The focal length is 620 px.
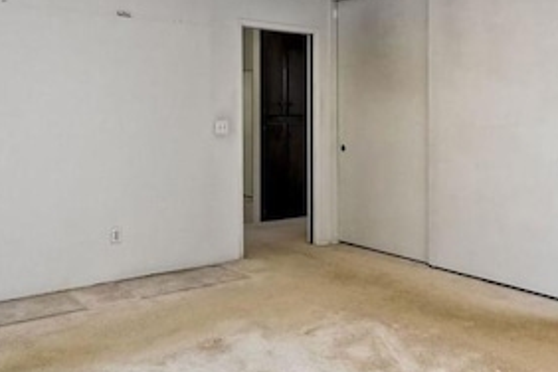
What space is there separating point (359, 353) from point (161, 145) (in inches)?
97.7

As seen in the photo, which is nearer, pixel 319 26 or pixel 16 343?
pixel 16 343

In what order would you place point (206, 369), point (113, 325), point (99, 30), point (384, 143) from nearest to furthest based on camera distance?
point (206, 369)
point (113, 325)
point (99, 30)
point (384, 143)

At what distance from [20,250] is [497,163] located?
3431 mm

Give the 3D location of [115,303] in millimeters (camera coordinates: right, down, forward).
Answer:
(-1072, 769, 4389)

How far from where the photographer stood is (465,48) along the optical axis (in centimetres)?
464

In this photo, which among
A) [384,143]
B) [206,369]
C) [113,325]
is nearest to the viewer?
[206,369]

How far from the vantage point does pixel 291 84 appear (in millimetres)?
7563

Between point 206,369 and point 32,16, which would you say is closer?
point 206,369

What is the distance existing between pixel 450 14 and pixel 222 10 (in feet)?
6.26

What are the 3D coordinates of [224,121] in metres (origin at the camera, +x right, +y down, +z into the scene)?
(-0.45, -0.56, 5.36)

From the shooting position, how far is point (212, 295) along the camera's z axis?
452cm

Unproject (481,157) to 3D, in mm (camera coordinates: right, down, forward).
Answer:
(1545, -221, 4606)

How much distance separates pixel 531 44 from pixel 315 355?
257 centimetres

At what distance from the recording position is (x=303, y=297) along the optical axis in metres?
4.39

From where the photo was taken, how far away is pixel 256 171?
761 centimetres

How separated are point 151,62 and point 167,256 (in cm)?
155

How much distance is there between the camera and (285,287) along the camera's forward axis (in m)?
4.66

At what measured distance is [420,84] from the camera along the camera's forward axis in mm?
5221

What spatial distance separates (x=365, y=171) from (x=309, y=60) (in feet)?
3.99

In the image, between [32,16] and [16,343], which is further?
[32,16]

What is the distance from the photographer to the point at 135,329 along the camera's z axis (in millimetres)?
3882

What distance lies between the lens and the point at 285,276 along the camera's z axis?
16.4 feet
